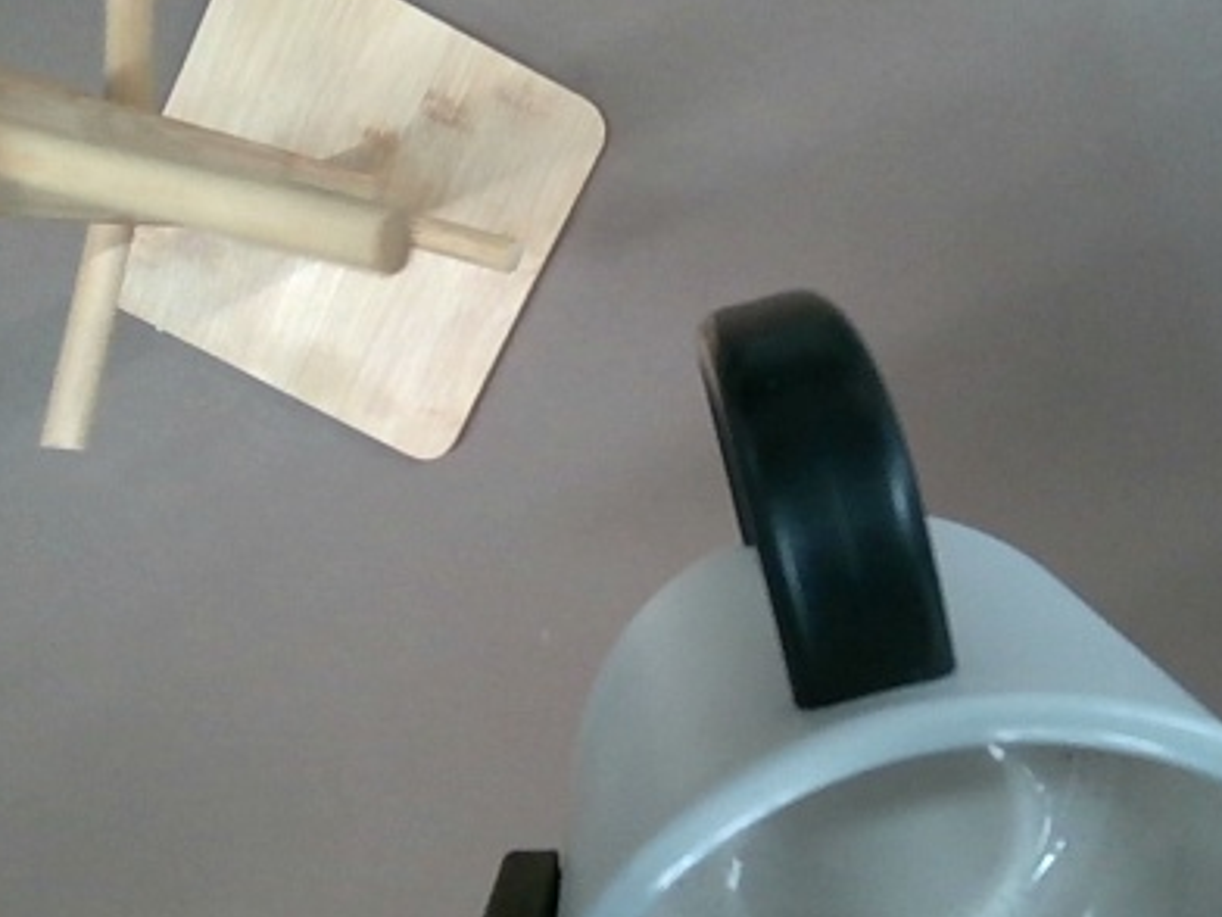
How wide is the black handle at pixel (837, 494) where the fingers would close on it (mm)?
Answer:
17 mm or so.
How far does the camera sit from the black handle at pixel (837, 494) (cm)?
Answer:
I'd say 11 cm.
